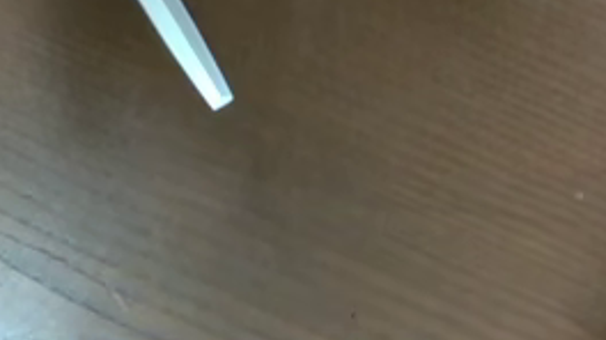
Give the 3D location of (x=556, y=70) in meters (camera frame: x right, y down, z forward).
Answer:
(0.084, -0.034, 0.274)

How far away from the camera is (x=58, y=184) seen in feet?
0.77

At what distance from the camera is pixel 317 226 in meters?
0.26

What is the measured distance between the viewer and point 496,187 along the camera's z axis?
0.894ft

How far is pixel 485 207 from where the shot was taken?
0.27 m

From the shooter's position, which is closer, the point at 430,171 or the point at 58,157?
the point at 58,157

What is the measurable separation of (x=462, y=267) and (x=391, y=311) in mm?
29

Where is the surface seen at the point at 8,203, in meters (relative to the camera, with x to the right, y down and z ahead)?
(-0.096, 0.011, 0.232)

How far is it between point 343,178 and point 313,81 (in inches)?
1.34

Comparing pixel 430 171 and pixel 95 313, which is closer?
pixel 95 313

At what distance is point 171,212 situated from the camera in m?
0.25

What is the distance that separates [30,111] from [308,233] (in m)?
0.10

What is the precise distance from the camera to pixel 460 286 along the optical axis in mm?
273

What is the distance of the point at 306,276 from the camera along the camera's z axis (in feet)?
0.85

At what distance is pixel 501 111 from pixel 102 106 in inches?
5.31

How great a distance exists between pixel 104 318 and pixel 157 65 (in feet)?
0.28

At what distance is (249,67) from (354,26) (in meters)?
0.04

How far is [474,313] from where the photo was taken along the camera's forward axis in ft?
0.90

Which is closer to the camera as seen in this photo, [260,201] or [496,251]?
[260,201]

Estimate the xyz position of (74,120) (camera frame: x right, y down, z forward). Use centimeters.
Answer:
(-7.4, -1.6, 23.5)

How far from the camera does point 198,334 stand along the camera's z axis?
0.826ft
